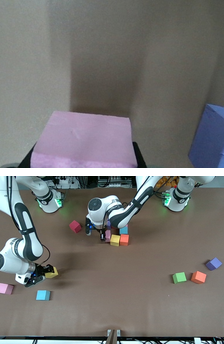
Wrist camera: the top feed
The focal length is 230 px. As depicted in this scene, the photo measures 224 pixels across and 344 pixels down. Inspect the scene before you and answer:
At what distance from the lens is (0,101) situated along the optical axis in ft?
0.704

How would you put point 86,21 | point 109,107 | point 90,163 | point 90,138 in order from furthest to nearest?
point 109,107
point 86,21
point 90,138
point 90,163

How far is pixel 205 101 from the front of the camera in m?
0.232

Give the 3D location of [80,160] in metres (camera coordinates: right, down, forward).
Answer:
(-0.017, 0.041, 0.121)

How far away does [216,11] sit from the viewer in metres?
0.212

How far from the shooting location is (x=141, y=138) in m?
0.236

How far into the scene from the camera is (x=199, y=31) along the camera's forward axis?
0.215 m

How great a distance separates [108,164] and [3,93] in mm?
142

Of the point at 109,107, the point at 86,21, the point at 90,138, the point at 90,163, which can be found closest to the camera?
the point at 90,163

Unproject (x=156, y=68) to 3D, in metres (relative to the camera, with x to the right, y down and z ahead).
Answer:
(0.042, -0.015, 0.219)

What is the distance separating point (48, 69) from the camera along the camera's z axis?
21.1 centimetres

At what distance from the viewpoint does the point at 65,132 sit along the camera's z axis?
0.145 m

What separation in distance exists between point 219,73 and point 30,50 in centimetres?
18.4

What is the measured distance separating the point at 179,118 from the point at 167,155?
0.042 metres

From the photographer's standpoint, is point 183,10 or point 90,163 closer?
point 90,163

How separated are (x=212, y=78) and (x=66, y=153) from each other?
16.7cm

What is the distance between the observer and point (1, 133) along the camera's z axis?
0.222 m

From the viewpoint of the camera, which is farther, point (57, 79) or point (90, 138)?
point (57, 79)

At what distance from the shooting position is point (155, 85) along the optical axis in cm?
22.4

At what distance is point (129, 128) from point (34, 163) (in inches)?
2.69

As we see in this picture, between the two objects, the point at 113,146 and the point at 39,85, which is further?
the point at 39,85

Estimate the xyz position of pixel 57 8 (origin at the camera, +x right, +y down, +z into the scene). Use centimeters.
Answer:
(-5.0, -6.8, 19.9)

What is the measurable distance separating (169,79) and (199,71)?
0.031 metres
